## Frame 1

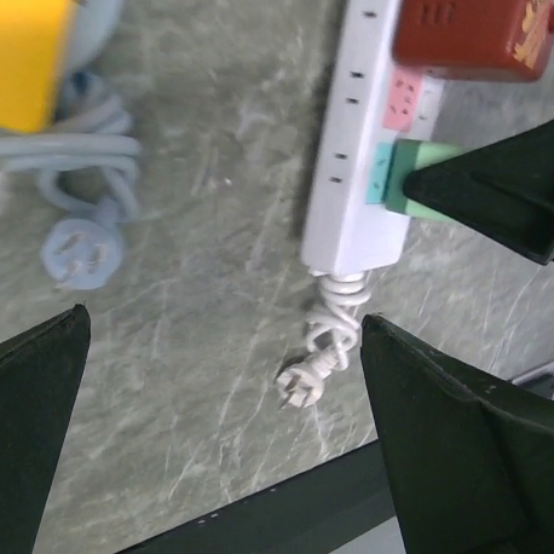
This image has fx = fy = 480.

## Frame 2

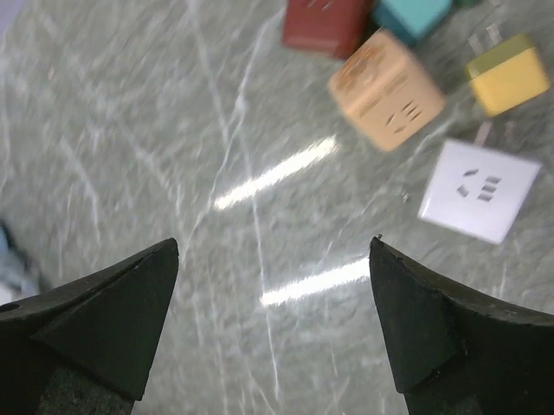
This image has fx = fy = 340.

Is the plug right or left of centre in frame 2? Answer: Right.
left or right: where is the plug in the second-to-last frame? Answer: Left.
